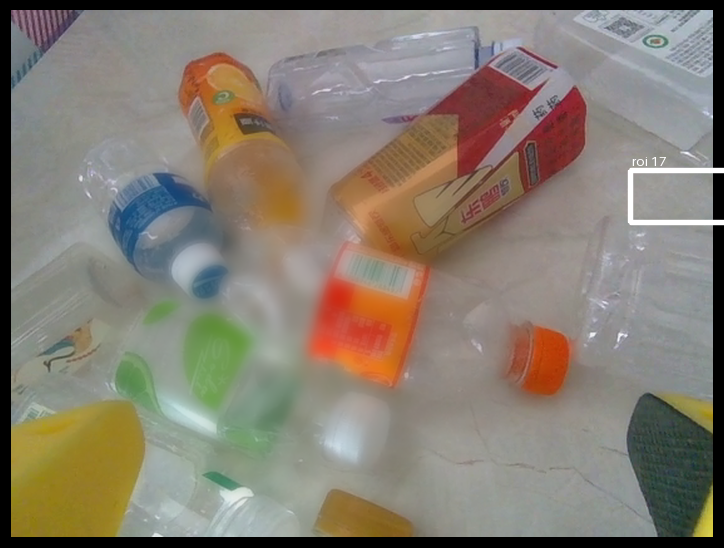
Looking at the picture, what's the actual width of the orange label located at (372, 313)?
42 mm
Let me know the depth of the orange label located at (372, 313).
207 mm
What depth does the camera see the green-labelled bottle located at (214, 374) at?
231 mm
